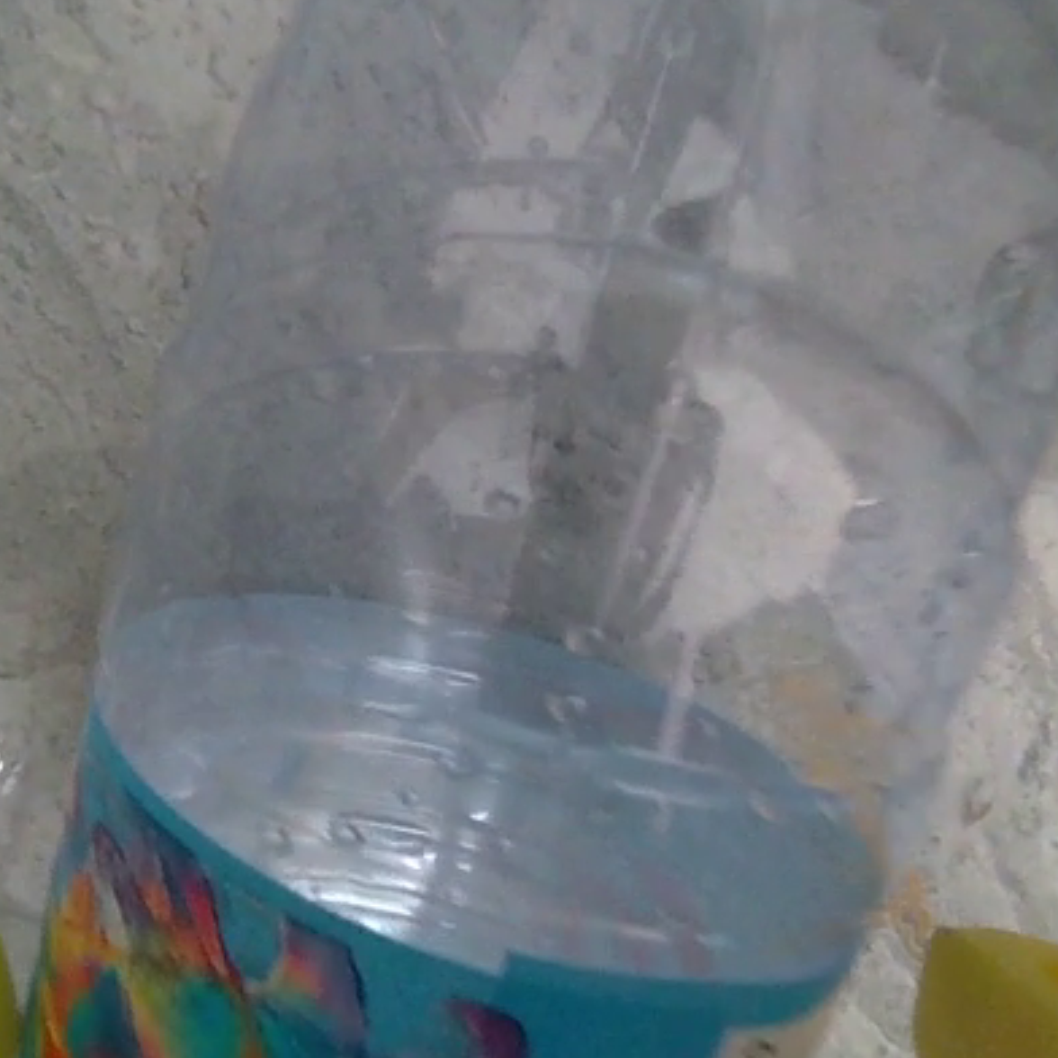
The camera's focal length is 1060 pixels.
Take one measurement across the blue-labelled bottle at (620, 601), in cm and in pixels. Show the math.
Real span ≈ 11.1 cm
Endpoints: (133, 499), (968, 674)
Span in pixels = √((968 − 133)² + (674 − 499)²) = 853 px
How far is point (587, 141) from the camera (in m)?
0.12
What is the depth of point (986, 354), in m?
0.13
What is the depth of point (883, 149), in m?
0.12
